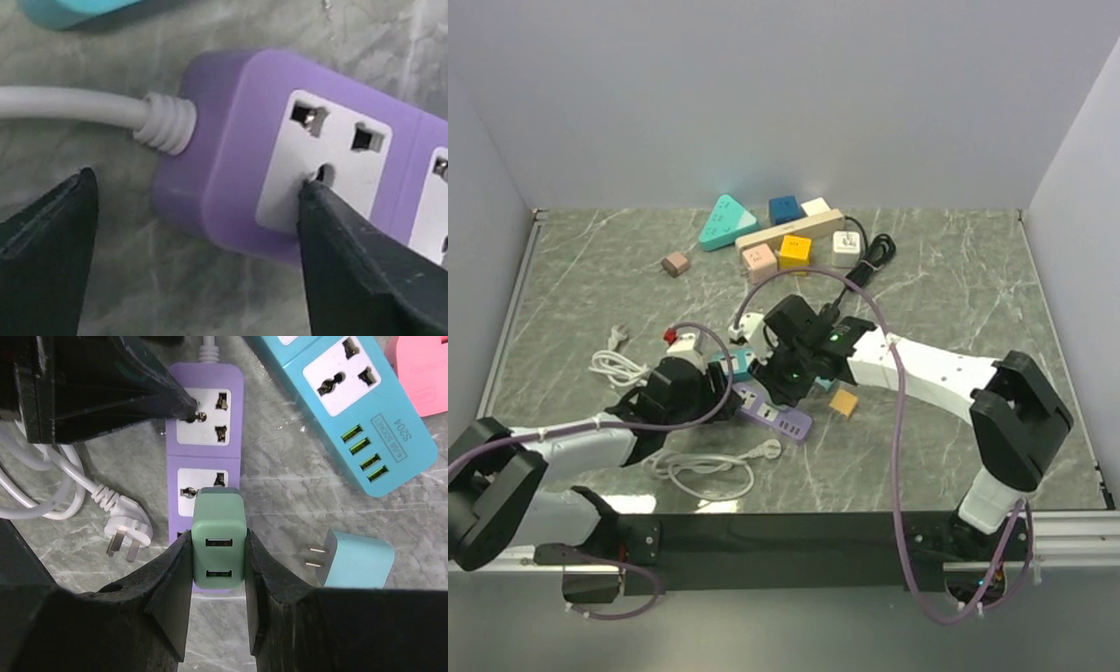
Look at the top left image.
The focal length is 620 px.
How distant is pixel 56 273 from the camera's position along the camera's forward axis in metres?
0.116

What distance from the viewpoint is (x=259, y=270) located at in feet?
0.604

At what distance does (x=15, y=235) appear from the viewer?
0.104 metres

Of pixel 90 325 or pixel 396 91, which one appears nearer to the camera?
pixel 90 325

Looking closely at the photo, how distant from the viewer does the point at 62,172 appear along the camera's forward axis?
0.505 feet

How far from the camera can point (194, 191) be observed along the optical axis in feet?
0.466

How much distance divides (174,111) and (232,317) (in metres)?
0.068

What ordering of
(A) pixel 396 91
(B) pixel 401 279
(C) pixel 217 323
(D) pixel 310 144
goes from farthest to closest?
1. (A) pixel 396 91
2. (C) pixel 217 323
3. (D) pixel 310 144
4. (B) pixel 401 279

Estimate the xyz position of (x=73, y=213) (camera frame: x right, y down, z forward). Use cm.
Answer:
(-3.1, 0.9, 12.6)

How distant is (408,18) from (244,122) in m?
0.089

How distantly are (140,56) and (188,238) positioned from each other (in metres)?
0.052

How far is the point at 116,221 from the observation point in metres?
0.162

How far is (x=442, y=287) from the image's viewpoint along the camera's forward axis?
85mm

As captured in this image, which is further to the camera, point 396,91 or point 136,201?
point 396,91

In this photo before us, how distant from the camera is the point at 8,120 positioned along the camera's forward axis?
0.147 m

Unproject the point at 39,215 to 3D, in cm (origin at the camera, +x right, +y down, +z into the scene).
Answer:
(-3.4, 0.9, 11.4)

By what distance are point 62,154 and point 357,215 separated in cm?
7.5

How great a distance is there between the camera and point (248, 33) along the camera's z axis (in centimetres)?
17.3

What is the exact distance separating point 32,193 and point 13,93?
0.027m

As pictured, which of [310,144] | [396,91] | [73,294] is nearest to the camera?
[73,294]

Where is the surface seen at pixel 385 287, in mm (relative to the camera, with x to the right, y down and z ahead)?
(22, 16, 84)

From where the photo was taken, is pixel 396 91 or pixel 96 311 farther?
pixel 396 91

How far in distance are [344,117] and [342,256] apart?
0.062 metres
